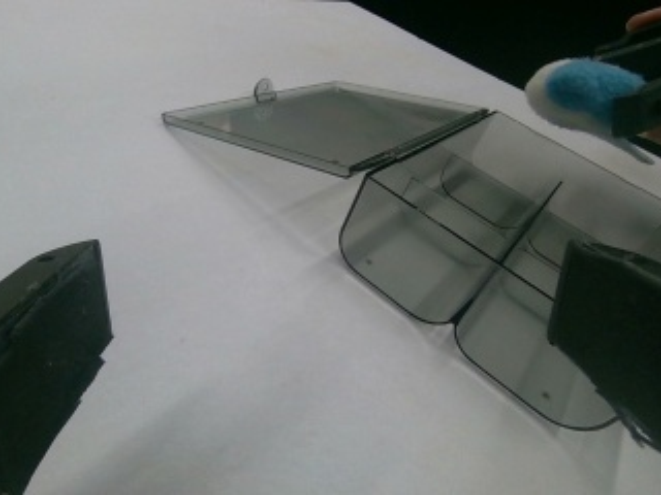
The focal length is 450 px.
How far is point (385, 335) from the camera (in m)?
0.179
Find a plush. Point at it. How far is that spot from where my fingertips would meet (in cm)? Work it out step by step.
Where the fingertips would meet: pixel (320, 255), depth ≈ 11.2 cm
Plush: pixel (575, 87), depth ≈ 23.4 cm
Forward = object depth - fingertip depth = 23.4 - 11.2 = 12.2 cm
Right of the fingertips ≈ 14.5 cm
Down from the fingertips ≈ -8.7 cm
Distance = sqrt(forward^2 + right^2 + down^2) = sqrt(12.2^2 + 14.5^2 + (-8.7)^2) = 20.9 cm
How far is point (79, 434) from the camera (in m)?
0.118
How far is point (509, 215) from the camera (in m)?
0.287
